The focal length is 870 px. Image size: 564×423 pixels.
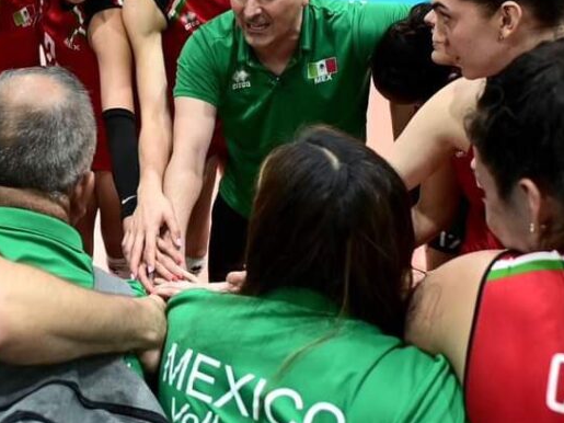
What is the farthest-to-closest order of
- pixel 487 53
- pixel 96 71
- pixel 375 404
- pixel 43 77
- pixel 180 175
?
pixel 96 71, pixel 180 175, pixel 487 53, pixel 43 77, pixel 375 404

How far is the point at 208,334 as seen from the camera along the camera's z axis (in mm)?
1571

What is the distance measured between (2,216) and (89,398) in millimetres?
377

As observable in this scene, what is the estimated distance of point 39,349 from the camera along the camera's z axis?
1.39 metres

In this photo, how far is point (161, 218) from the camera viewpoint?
2587mm

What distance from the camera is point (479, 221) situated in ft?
8.34

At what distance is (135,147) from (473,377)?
1.92m

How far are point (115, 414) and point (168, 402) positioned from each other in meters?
0.13

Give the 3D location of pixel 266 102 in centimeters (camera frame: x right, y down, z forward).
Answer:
(-6, -38, 306)

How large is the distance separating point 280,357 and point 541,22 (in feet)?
4.44

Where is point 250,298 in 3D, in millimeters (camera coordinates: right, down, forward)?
(-59, 159, 1596)

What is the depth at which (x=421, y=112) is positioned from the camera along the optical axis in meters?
2.43

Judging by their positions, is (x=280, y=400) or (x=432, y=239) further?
(x=432, y=239)

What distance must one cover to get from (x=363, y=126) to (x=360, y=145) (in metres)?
1.74

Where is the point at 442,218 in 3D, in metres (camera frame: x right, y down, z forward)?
(0.48, 0.02, 2.70)

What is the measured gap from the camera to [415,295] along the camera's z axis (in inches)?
63.0

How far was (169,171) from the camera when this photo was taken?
2904mm

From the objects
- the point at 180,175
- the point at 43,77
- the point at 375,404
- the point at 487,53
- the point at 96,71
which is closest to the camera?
the point at 375,404

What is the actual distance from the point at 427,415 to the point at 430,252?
1816 millimetres

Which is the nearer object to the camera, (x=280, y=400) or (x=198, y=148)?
(x=280, y=400)

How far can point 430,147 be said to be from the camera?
94.5 inches

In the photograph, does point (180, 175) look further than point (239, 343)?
Yes

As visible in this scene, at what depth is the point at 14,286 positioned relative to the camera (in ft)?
4.49
